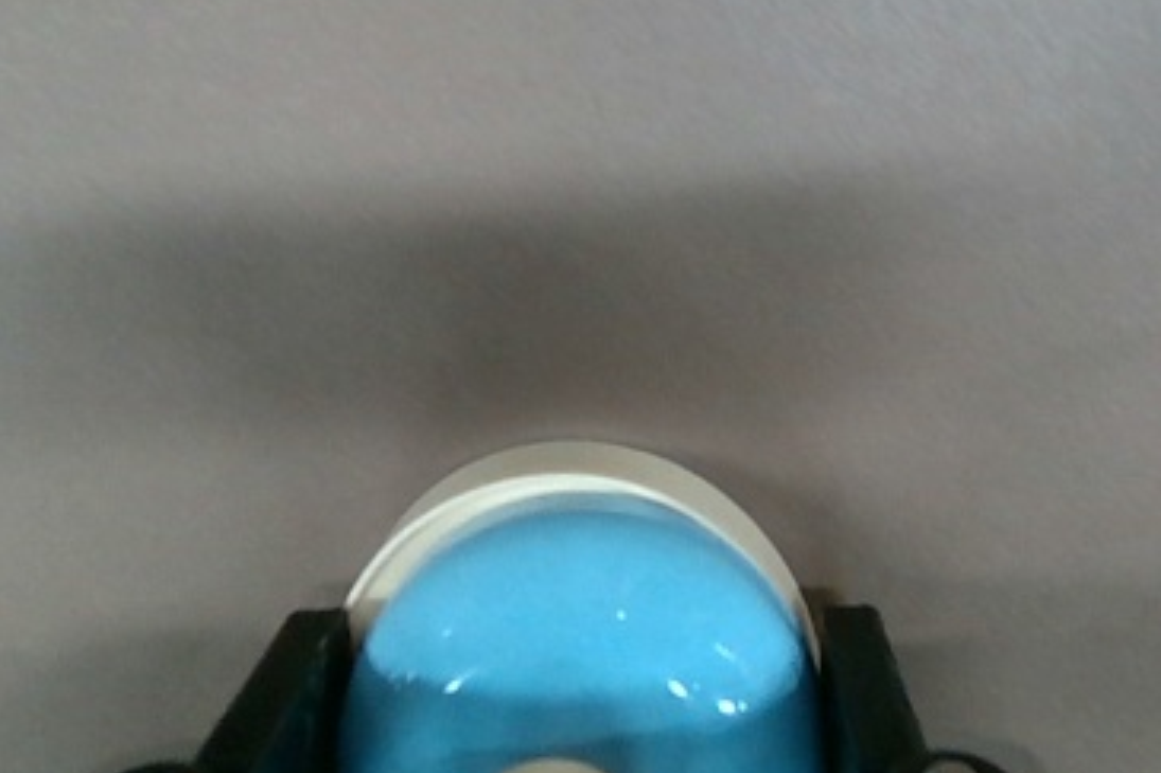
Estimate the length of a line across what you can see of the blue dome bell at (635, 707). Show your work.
Actual span ≈ 5.3 cm
Opposite edges: (345, 707), (822, 707)
Span in the image = 822 - 345 = 477 px
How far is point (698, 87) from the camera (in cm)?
15.0
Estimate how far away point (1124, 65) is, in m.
0.15
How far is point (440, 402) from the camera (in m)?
0.15
